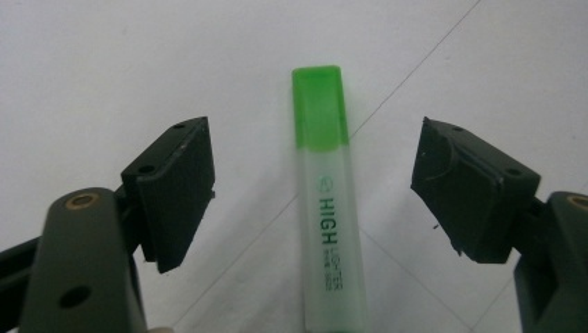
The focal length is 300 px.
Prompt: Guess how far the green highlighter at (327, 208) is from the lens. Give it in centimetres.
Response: 12.5 cm

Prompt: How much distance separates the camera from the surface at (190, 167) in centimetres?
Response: 9.0 cm

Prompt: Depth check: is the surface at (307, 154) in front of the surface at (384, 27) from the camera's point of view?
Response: yes

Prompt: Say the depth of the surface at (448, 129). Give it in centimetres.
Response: 9.3 cm

